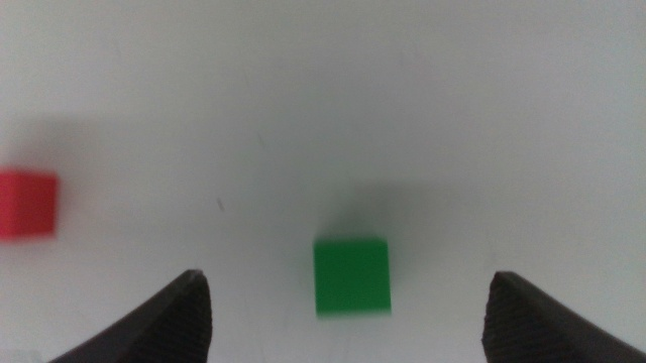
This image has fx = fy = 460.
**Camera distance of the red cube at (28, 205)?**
307 mm

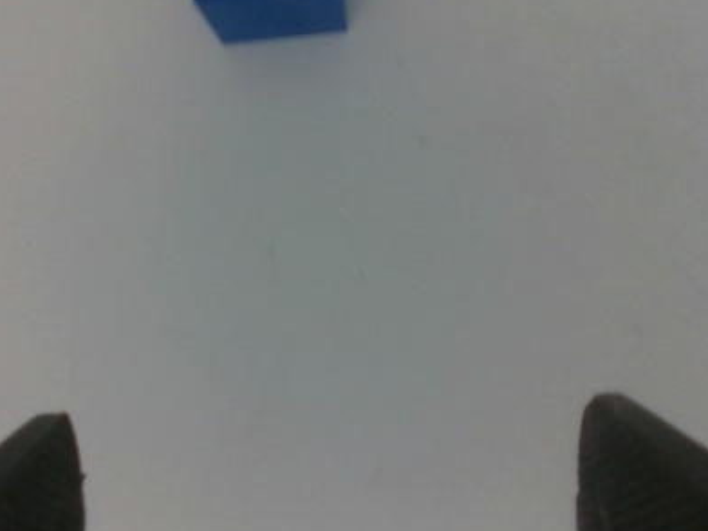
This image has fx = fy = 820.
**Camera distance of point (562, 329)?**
319 mm

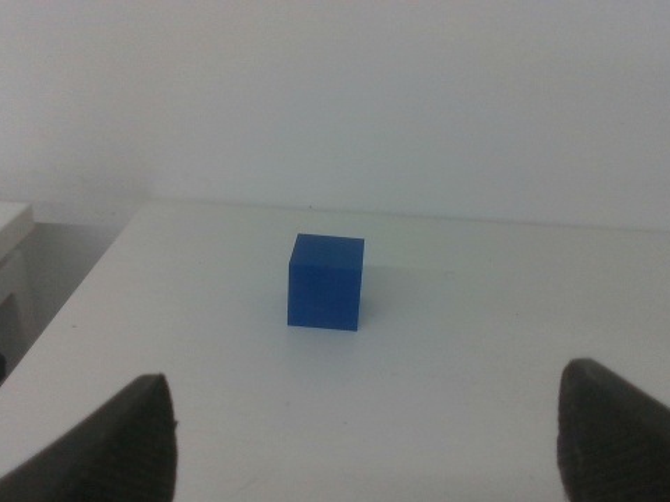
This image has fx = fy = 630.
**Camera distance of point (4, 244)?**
579 mm

